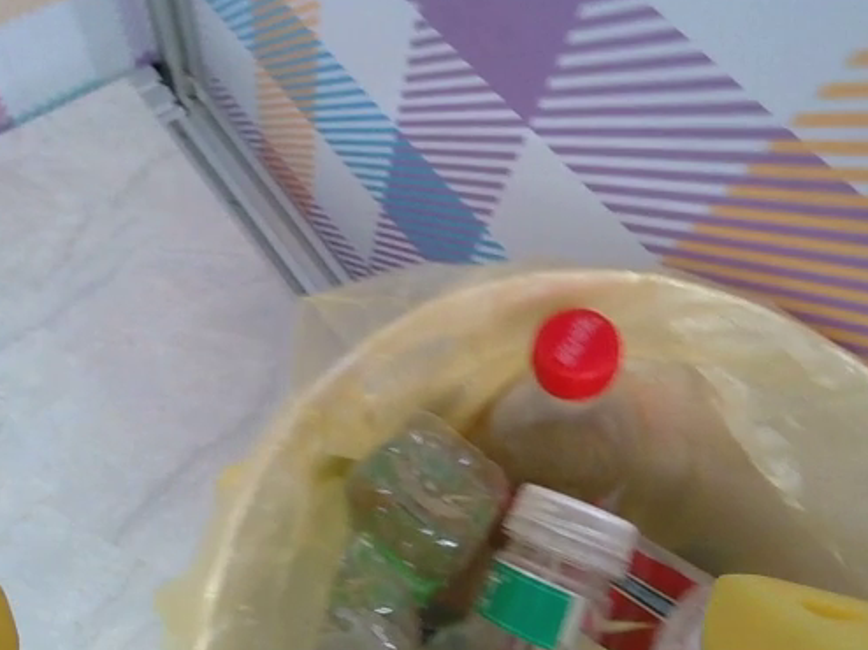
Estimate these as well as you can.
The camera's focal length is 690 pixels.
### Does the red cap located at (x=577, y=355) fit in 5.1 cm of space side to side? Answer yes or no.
Yes.

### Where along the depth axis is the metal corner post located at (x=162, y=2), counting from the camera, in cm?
The camera is 59.3 cm from the metal corner post located at (x=162, y=2).

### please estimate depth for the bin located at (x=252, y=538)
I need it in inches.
Roughly 8.1 in.

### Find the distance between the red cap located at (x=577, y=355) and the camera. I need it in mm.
The red cap located at (x=577, y=355) sits about 231 mm away.

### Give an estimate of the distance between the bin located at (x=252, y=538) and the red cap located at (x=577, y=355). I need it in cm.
12.1 cm or so.

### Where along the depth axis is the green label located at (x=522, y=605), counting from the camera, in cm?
The depth is 21.6 cm.

